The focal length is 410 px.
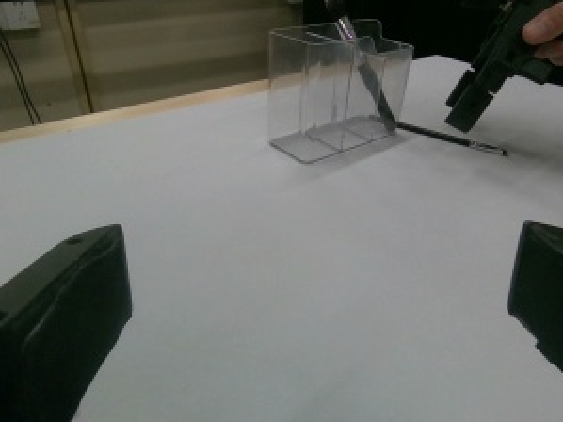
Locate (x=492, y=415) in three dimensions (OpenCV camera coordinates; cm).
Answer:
(8.9, 8.6, 17.1)

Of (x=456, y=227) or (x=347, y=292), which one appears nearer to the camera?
(x=347, y=292)

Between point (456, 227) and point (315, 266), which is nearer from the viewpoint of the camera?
point (315, 266)

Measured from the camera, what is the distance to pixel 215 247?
25.8cm

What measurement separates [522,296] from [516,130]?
414mm

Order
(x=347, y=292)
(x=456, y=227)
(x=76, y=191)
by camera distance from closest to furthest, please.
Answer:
(x=347, y=292)
(x=456, y=227)
(x=76, y=191)

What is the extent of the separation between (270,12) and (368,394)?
1.750 metres

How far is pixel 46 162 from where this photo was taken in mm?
342

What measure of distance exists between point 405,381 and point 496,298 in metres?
0.083

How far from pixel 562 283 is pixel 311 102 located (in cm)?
26.8

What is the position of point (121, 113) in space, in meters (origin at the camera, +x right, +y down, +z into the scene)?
(-0.197, -0.119, 0.498)

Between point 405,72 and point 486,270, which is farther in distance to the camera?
point 405,72

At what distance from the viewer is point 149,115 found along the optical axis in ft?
1.437

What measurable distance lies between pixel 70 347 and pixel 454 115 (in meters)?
0.367

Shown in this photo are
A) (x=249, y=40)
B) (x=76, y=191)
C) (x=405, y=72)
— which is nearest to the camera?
(x=76, y=191)

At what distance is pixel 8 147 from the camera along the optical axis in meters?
0.364

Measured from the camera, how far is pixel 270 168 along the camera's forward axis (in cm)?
34.7

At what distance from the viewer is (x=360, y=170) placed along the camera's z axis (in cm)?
35.0

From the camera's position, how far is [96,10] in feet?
4.237

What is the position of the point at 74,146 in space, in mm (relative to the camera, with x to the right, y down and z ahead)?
(-190, -60, 371)

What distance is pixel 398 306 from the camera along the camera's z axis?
222mm

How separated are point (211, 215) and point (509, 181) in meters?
0.248

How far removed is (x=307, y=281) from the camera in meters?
0.236
